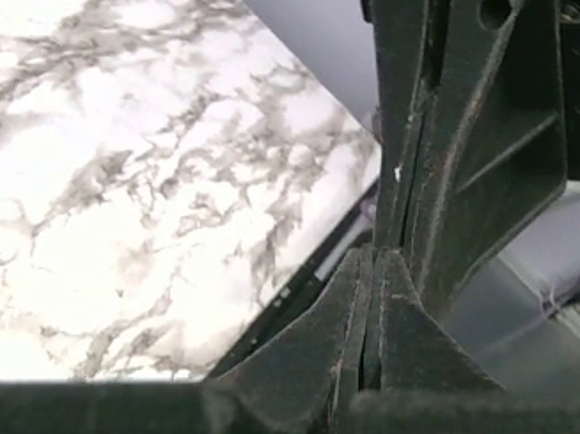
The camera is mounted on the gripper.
farther object (the surface at (531, 383) | the surface at (532, 89)): The surface at (531, 383)
the surface at (394, 174) camera depth: 16.7 cm
camera-to-surface at (336, 404) distance: 7.5 cm
depth offset the surface at (174, 275) relative to the surface at (557, 0): 52.3 cm
point-to-point distance the surface at (336, 404)–the surface at (532, 89): 14.1 cm
estimated depth of the surface at (158, 15): 84.3 cm
